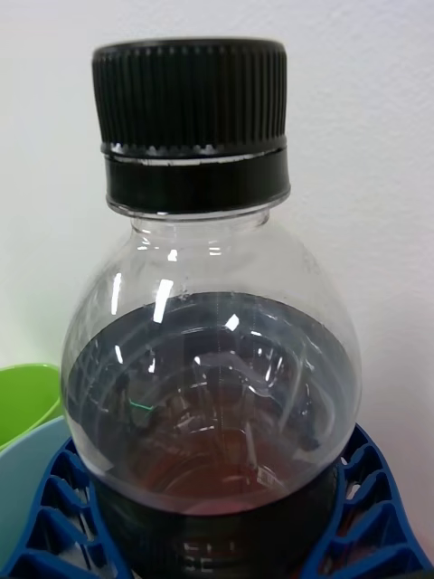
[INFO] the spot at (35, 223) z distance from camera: 0.316m
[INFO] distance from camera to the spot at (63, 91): 0.242m
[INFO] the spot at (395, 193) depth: 0.179m
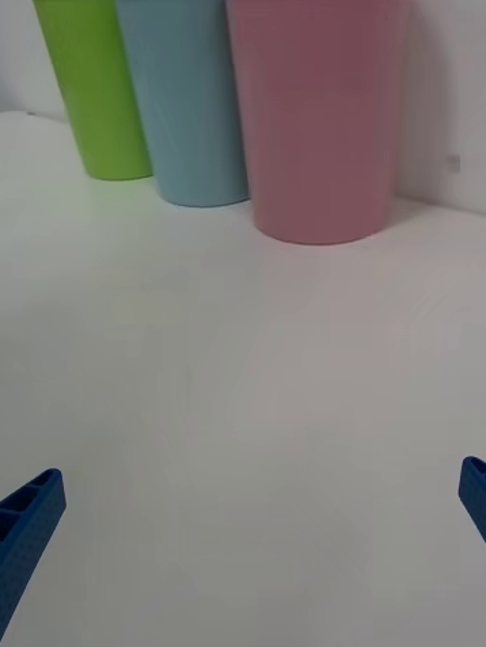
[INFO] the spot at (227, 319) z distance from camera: 0.440m
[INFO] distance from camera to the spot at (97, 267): 0.534m
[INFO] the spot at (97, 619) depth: 0.252m
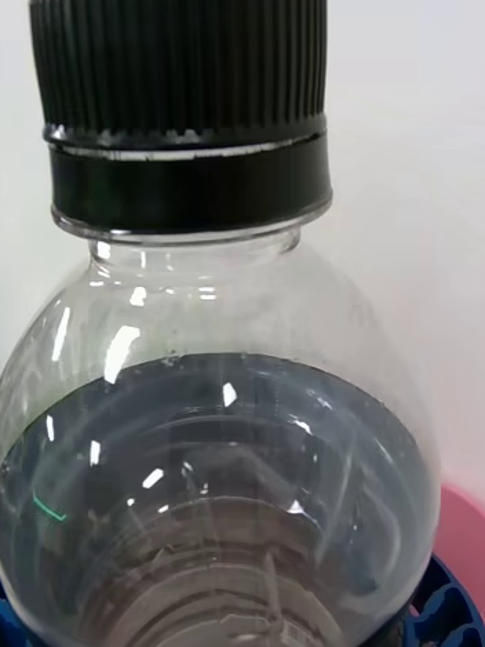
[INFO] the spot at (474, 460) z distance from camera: 0.336m
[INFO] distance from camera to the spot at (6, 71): 0.600m
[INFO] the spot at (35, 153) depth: 0.619m
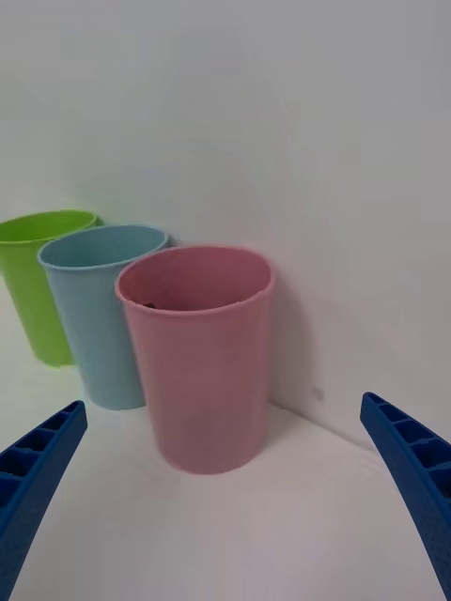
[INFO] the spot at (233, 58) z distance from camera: 0.355m
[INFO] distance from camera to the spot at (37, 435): 0.118m
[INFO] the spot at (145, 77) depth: 0.431m
